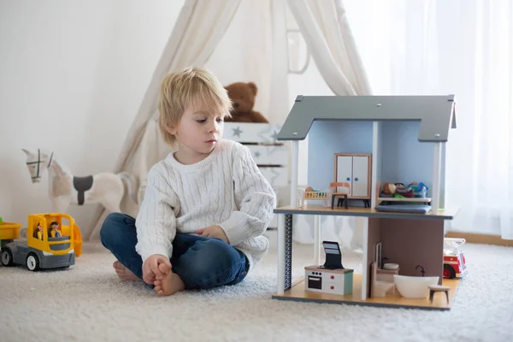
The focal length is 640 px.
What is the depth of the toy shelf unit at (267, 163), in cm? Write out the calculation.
Opposite edges: (225, 122), (288, 202)
Real span ≈ 38.0 cm
Apparent span = √((288 - 225)² + (202 - 122)²) = 102 px
Depth = focal length × real span / apparent span = 640 × 38.0 / 102 = 238.4 cm
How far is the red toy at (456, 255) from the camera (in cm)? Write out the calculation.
Opposite edges: (454, 237), (455, 278)
Real span ≈ 11.0 cm
Apparent span = √((455 - 454)² + (278 - 237)²) = 41 px
Depth = focal length × real span / apparent span = 640 × 11.0 / 41 = 171.7 cm
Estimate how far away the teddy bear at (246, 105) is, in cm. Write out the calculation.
Opposite edges: (225, 120), (267, 120)
Real span ≈ 15.8 cm
Apparent span = 267 - 225 = 42 px
Depth = focal length × real span / apparent span = 640 × 15.8 / 42 = 240.8 cm
